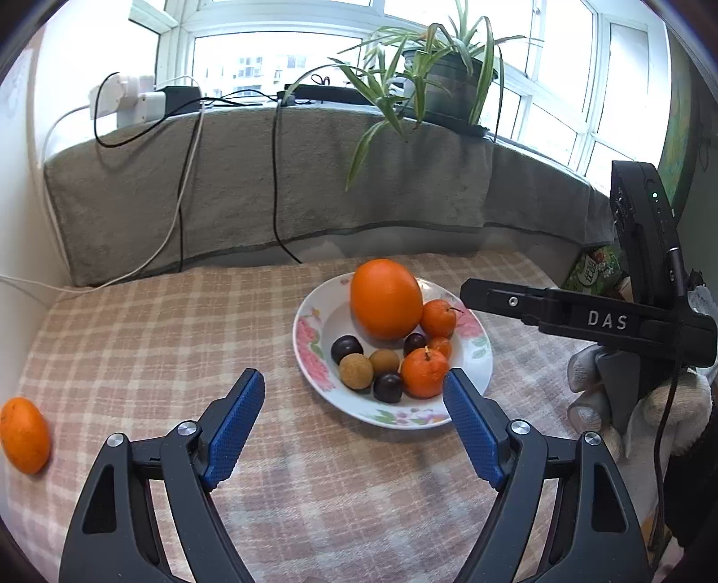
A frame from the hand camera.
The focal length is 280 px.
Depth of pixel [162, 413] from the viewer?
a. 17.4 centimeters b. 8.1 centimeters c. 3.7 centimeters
a. 17.4 centimeters
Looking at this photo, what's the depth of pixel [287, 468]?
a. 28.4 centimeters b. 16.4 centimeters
b. 16.4 centimeters
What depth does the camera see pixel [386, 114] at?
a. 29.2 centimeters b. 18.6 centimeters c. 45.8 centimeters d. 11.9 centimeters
b. 18.6 centimeters
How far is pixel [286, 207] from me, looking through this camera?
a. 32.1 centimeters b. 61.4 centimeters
a. 32.1 centimeters
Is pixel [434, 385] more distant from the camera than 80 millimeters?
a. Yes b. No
a. Yes
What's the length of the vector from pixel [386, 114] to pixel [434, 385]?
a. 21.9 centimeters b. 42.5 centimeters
a. 21.9 centimeters
